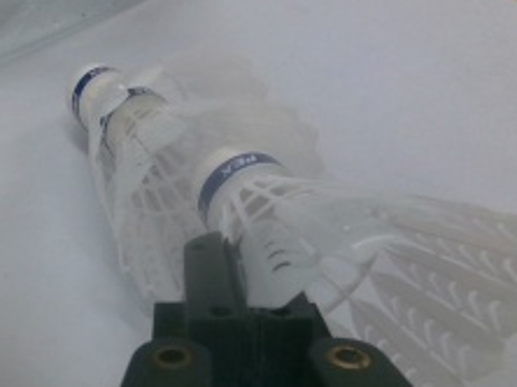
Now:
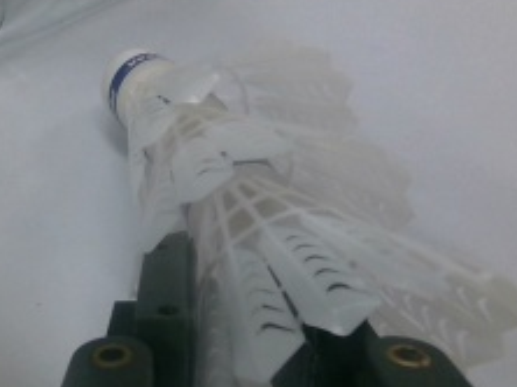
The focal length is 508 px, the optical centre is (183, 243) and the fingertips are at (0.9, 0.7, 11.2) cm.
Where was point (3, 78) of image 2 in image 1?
out of view
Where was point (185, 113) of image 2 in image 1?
[130, 113]
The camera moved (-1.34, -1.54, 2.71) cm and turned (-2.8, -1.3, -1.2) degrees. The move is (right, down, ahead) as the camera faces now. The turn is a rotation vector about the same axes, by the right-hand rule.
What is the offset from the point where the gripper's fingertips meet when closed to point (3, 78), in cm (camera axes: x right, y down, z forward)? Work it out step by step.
Same point in image 1: out of view, so can't triangulate
Depth ~ 19.7 cm
Right of the camera = (x - centre x) * depth / focal length = (3 - 183) * 19.7 / 508 = -7.0 cm
Down from the camera = (y - centre y) * depth / focal length = (78 - 243) * 19.7 / 508 = -6.4 cm
Offset = (right, down, depth) - fingertips = (-7.0, -6.4, 19.7) - (0.9, 0.7, 11.2) = (-7.9, -7.1, 8.5) cm
Is that point where the fingertips would close? no
